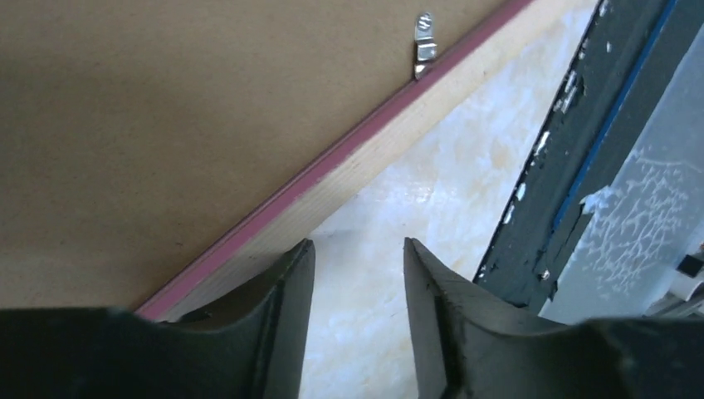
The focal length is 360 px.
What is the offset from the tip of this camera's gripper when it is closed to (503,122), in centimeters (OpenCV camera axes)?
(7.7, -6.0, 4.0)

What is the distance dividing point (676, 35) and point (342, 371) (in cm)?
30.0

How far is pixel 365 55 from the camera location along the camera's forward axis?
0.12m

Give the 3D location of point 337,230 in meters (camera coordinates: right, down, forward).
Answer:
(-0.009, 0.014, 0.162)

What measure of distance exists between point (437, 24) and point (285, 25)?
5.8cm

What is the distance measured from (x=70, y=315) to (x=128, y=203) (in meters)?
0.09

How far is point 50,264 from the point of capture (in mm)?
106

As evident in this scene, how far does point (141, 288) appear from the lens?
0.12 meters

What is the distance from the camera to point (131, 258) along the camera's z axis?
11.6 centimetres

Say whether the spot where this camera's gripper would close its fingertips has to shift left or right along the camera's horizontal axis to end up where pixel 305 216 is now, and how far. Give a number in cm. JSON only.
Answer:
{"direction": "left", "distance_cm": 2.0}

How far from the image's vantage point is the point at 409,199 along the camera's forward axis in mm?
178

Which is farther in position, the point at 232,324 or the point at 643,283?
the point at 643,283

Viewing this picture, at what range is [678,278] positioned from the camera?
573mm

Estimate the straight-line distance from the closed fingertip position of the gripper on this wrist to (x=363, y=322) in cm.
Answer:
7.4

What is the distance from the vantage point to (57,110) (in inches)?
3.49

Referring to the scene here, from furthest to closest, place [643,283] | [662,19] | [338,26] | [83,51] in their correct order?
1. [643,283]
2. [662,19]
3. [338,26]
4. [83,51]

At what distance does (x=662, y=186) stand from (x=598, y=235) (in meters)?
0.10

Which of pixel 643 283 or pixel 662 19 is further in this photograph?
pixel 643 283

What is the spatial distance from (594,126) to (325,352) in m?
0.22

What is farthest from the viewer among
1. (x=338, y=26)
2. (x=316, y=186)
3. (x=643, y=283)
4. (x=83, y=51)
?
(x=643, y=283)

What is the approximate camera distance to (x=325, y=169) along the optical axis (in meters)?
0.13

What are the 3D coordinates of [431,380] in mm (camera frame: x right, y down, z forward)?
(20, 49, 96)

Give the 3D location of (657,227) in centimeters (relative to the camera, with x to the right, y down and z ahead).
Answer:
(34.2, 3.2, 40.4)

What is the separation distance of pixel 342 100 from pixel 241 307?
7.6cm

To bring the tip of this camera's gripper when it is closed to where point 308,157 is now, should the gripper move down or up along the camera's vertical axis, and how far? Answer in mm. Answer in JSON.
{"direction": "up", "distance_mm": 35}

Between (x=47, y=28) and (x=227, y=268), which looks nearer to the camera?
(x=47, y=28)

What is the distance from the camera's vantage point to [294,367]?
4.25 inches
